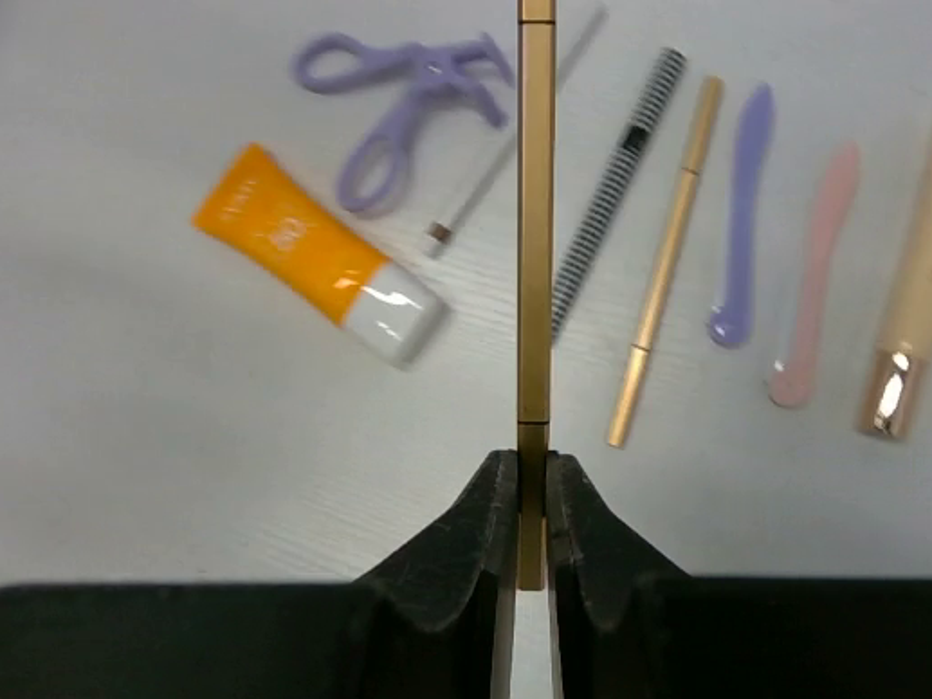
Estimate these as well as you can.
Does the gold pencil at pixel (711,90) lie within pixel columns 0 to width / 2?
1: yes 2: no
2
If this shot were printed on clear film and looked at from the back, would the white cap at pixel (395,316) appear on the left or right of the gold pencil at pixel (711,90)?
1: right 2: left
1
